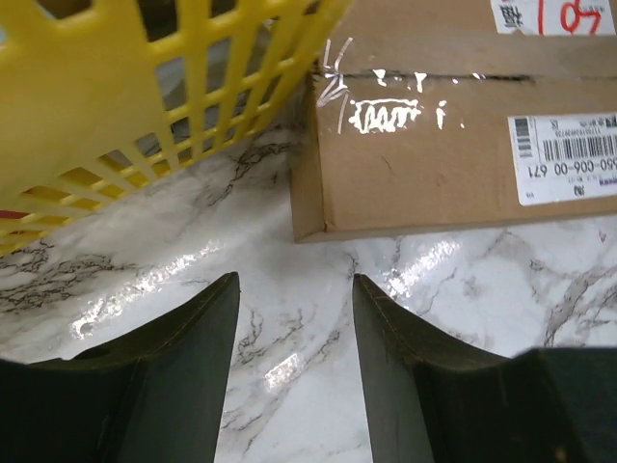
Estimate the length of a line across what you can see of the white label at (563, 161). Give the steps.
Physical span ≈ 4.5 cm
Opposite edges: (562, 115), (565, 199)
Span in pixels = √((565 - 562)² + (199 - 115)²) = 84 px
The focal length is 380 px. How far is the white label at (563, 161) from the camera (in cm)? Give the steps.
Depth = focal length · physical span / span in pixels = 380 · 4.5 / 84 = 20.4 cm
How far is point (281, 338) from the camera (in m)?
0.26
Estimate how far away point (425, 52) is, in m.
0.19
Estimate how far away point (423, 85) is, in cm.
18.5
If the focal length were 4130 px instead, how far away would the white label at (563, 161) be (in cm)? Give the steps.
Depth = focal length · physical span / span in pixels = 4130 · 4.5 / 84 = 221.2 cm
